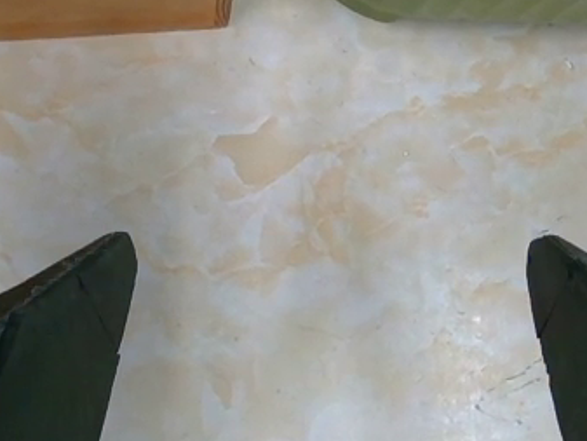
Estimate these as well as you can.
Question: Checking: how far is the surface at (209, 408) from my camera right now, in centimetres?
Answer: 29.3 cm

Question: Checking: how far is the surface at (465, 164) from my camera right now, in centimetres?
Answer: 32.3 cm

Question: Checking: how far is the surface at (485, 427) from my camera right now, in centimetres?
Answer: 30.8 cm

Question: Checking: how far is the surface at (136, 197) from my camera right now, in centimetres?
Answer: 30.0 cm

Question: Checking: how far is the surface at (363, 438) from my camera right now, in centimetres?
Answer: 30.0 cm

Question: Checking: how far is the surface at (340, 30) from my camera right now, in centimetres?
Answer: 32.3 cm

